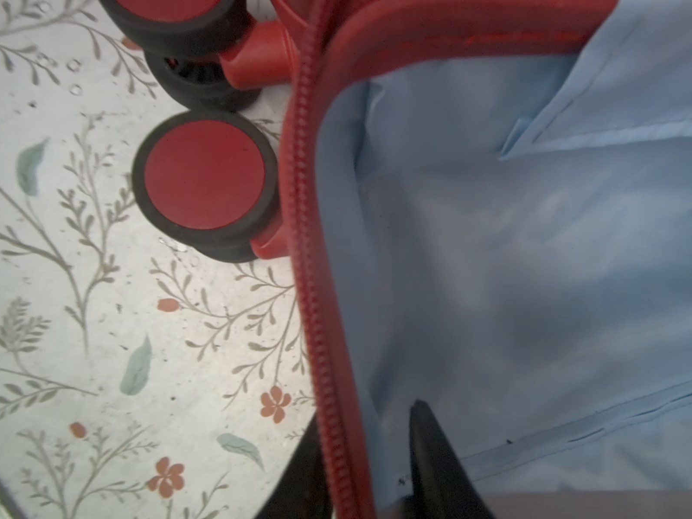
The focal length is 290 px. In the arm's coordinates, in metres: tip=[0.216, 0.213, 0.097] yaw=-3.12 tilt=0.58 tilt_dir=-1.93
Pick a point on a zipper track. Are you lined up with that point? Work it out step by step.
Zipper track: at (333, 438)
Where the gripper would land: (341, 352)
Error right in the picture ≈ -0.018 m
Error up in the picture ≈ 0.013 m (measured in the arm's xy plane; from this camera angle, the point appears below the landing spot)
Picture right, in the arm's axes = (cos(yaw), sin(yaw)) = (cos(-3.12), sin(-3.12)) = (-1.000, -0.022)
Picture up, in the arm's axes = (-sin(yaw), cos(yaw)) = (0.022, -1.000)
Move = error right × picture right + error up × picture up = -0.018 × (-1.000, -0.022) + 0.013 × (0.022, -1.000) = (0.018, -0.013) m
Goal = tip + move = (0.216, 0.213) + (0.018, -0.013) = (0.234, 0.200) m
Length of the move = √(0.018² + (-0.013)²) = 0.022 m
Lined up (within 0.02 m)? 0.022 ≥ 0.02, so no
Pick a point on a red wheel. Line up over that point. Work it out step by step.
Red wheel: at (174, 27)
Where the gripper would land: (341, 352)
Error right in the picture ≈ -0.078 m
Error up in the picture ≈ 0.137 m
Picture right, in the arm's axes = (cos(yaw), sin(yaw)) = (cos(-3.12), sin(-3.12)) = (-1.000, -0.022)
Picture up, in the arm's axes = (-sin(yaw), cos(yaw)) = (0.022, -1.000)
Move = error right × picture right + error up × picture up = -0.078 × (-1.000, -0.022) + 0.137 × (0.022, -1.000) = (0.081, -0.135) m
Goal = tip + move = (0.216, 0.213) + (0.081, -0.135) = (0.297, 0.078) m
Length of the move = √(0.081² + (-0.135)²) = 0.157 m
Lined up already (within 0.02 m)? 0.157 ≥ 0.02, so no
